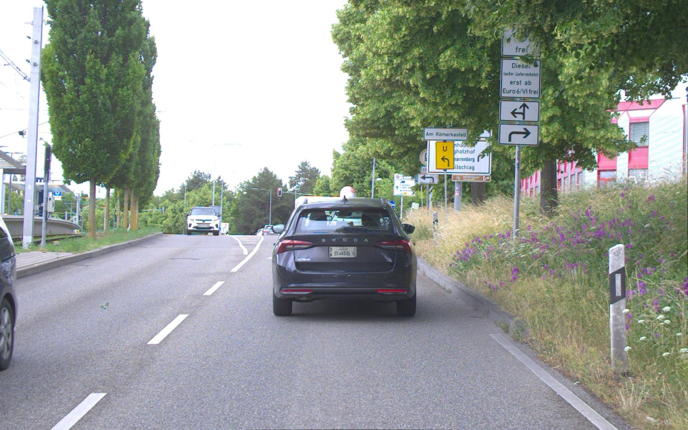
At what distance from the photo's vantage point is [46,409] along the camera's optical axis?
873cm

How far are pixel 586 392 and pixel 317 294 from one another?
4.81 metres

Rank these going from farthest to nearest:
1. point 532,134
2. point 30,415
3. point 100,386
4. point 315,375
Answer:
point 532,134
point 315,375
point 100,386
point 30,415

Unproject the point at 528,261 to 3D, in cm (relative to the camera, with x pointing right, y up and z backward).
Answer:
(244, -67, -1607)

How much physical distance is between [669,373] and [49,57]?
103 ft

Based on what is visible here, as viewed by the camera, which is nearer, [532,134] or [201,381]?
[201,381]

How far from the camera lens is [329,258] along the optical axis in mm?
13397

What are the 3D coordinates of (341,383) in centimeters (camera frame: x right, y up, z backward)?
(0, -139, -990)

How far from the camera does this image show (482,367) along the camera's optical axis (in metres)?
11.0

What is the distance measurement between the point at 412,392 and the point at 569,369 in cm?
174

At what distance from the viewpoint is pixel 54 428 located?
26.2 feet

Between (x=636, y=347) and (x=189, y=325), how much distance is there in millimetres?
5744

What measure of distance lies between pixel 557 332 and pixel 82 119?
3176 cm

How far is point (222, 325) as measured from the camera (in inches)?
561

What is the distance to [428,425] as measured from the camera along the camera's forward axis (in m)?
8.12

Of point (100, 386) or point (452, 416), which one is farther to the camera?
point (100, 386)

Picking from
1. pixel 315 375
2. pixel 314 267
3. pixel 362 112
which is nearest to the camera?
pixel 315 375

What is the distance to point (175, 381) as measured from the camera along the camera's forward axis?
9.88 metres

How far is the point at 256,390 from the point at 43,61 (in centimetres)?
3075

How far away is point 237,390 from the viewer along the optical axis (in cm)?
954

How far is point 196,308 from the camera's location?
16330mm

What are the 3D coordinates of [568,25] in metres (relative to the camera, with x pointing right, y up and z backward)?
(2.40, 1.94, -12.97)

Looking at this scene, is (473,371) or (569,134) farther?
(569,134)
